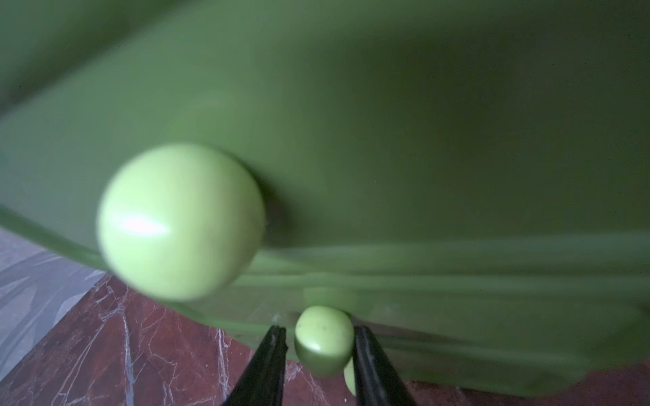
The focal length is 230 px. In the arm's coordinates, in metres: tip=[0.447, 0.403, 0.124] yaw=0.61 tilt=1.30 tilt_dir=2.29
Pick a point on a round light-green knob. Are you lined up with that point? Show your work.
Round light-green knob: pixel (323, 326)
Spot straight below the gripper: (318, 334)
Error right in the image ≈ 0.007 m
Error up in the image ≈ -0.002 m
Image right, in the arm's axes = (cos(yaw), sin(yaw)) = (cos(0.61), sin(0.61)) = (0.820, 0.573)
Image up, in the arm's axes = (-sin(yaw), cos(yaw)) = (-0.573, 0.820)
Move = error right × image right + error up × image up = 0.007 × (0.820, 0.573) + (-0.002) × (-0.573, 0.820) = (0.007, 0.002) m
New position = tip + move = (0.447, 0.403) + (0.007, 0.002) = (0.454, 0.405) m
Length of the move = √(0.007² + 0.002²) = 0.007 m
Lined up (within 0.02 m)? 0.007 < 0.02, so yes
